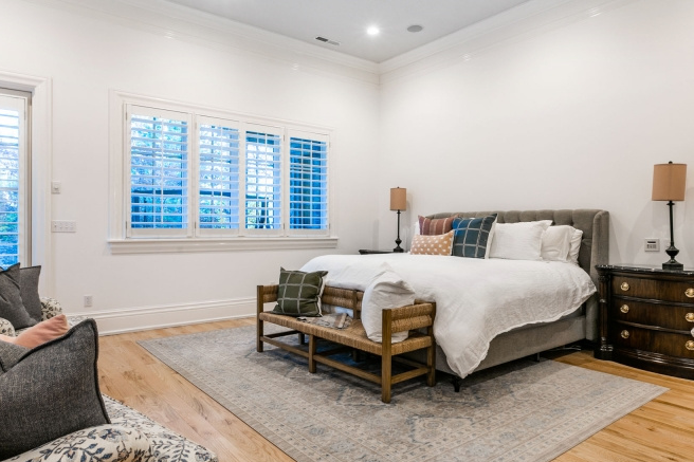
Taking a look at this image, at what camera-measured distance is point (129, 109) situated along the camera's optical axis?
178 inches

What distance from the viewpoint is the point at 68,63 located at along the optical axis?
4206 millimetres

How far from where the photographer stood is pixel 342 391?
9.42 feet

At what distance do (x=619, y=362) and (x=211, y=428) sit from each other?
312 cm

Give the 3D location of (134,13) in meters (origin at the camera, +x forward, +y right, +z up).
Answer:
(4.56, -2.11, 2.16)

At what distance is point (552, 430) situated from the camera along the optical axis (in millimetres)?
2341

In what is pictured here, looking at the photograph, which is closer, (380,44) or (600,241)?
(600,241)

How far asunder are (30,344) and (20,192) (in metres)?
3.61

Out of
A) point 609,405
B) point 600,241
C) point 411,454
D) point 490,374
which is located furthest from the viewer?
point 600,241

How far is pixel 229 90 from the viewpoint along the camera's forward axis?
5.18 meters

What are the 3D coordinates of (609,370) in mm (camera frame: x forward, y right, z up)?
(3413, 1973, -1053)

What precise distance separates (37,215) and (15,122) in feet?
2.76

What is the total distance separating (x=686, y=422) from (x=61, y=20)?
5.61 meters

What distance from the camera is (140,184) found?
4565mm

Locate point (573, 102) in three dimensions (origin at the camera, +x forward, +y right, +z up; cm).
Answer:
(447, 219, 124)

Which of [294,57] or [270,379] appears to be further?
[294,57]

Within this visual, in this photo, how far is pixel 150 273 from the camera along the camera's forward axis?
4627 millimetres

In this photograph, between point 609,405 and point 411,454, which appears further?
point 609,405

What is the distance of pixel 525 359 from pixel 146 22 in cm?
478

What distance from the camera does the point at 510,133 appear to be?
4973 mm

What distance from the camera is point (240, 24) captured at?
517cm

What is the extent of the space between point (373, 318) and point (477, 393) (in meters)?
0.83

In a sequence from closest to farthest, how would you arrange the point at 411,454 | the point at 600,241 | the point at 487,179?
the point at 411,454 < the point at 600,241 < the point at 487,179
